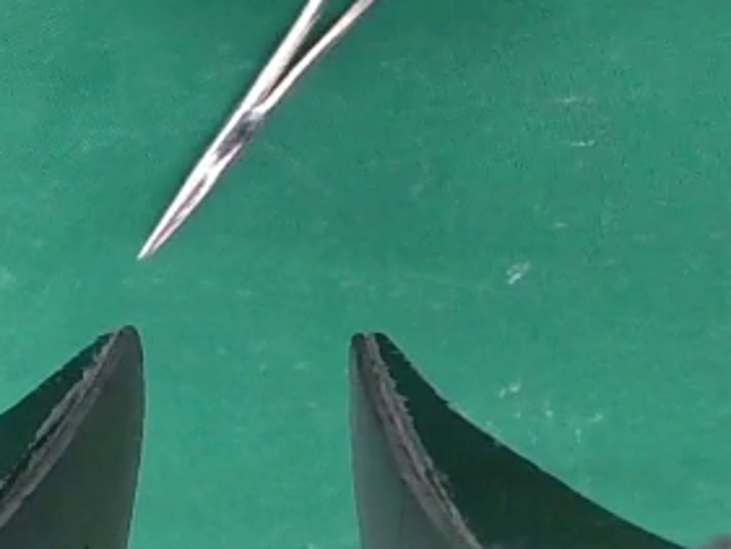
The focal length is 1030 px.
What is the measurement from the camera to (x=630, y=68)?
0.178 metres

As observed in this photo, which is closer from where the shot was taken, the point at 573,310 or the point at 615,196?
the point at 615,196

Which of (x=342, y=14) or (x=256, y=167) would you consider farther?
(x=256, y=167)

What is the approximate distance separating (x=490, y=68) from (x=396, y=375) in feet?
0.244

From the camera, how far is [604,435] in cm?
25.2

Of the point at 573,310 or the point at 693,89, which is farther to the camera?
the point at 573,310

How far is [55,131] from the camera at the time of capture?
183 millimetres

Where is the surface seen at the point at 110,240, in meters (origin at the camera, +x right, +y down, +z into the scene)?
(-0.051, -0.007, 0.203)

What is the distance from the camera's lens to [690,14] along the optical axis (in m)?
0.171

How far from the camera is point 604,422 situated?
9.75 inches

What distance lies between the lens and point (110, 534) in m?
0.119

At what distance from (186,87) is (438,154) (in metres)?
0.048

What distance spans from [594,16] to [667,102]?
23mm

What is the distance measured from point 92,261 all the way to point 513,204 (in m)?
0.085

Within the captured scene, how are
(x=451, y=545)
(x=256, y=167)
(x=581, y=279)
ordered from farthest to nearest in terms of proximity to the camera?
1. (x=581, y=279)
2. (x=256, y=167)
3. (x=451, y=545)

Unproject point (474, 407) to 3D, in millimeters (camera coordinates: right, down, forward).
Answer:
(25, 31, 243)

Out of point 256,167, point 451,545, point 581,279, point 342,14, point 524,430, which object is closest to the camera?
point 451,545

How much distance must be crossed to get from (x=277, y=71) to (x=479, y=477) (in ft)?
0.334

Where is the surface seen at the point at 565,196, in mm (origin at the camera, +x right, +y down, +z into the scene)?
(38, -15, 198)

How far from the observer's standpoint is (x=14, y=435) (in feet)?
0.326

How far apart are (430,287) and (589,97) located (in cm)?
5.3

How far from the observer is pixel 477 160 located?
191 mm

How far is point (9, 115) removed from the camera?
181mm
